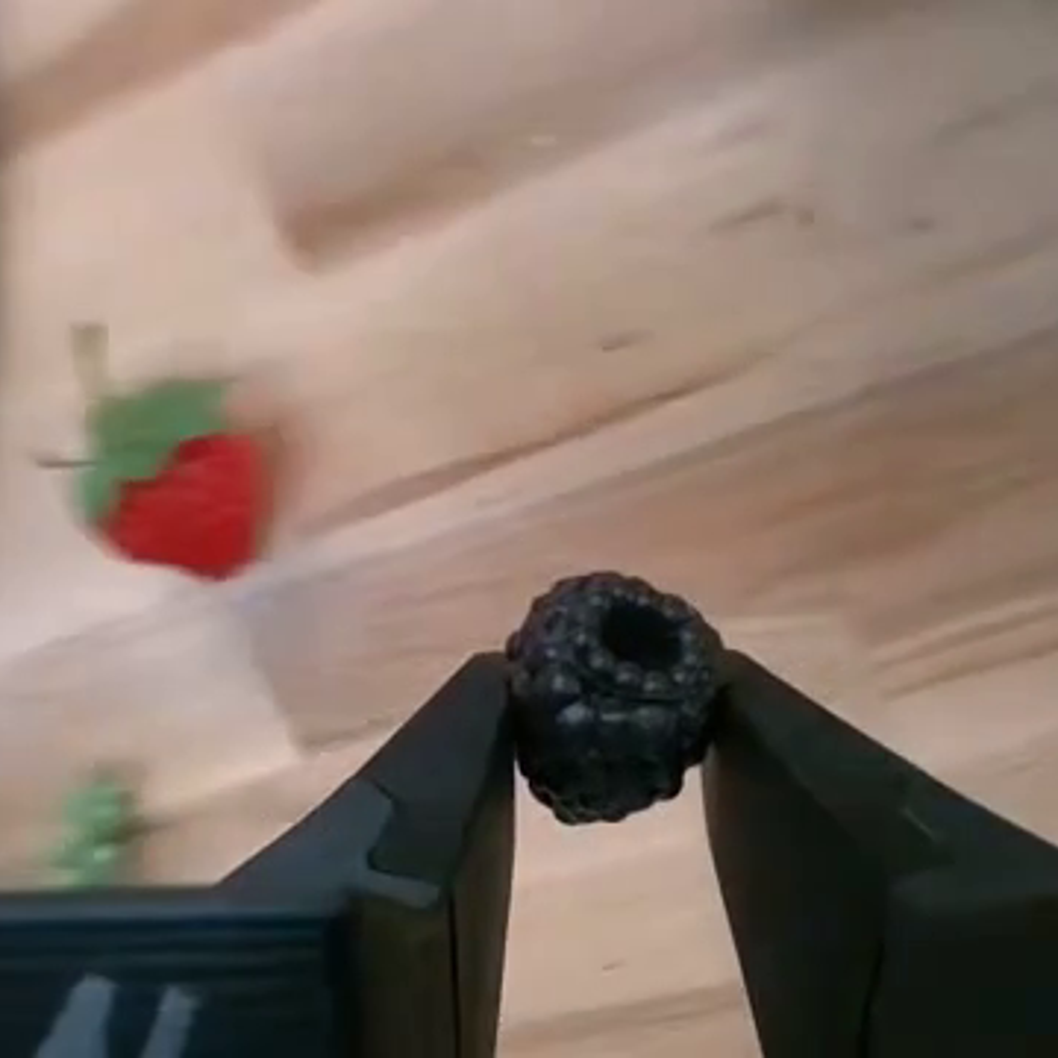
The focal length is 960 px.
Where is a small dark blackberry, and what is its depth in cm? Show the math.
Location: (609, 695)
Opposite edges: (609, 570), (627, 817)
Size in pixels = √((627 - 609)² + (817 - 570)²) = 248 px
True size ≈ 2.6 cm
Depth = focal length · true size / size in pixels = 960 · 2.6 / 248 = 10.1 cm
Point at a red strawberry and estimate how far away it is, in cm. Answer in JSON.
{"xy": [183, 492], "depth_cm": 16.9}
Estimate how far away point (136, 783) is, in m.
0.21
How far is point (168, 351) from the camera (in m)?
0.19
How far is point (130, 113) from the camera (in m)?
0.18
